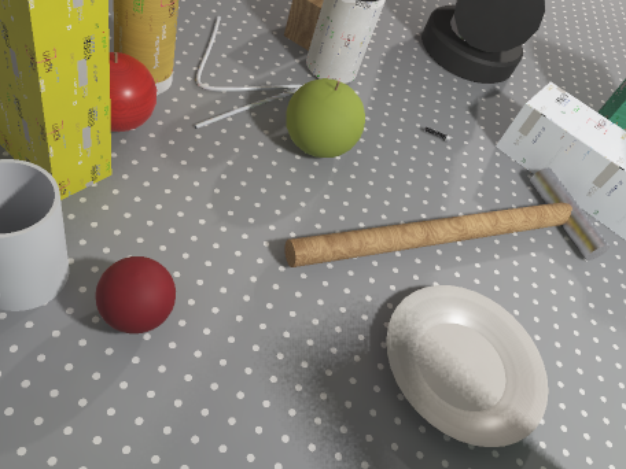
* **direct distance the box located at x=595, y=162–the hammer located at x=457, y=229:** 7.6 inches.
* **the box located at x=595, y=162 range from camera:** 24.5 inches.
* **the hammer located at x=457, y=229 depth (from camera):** 21.8 inches.
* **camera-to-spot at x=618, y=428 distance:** 19.3 inches.
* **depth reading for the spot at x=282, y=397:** 16.9 inches.
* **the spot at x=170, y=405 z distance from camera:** 16.0 inches.
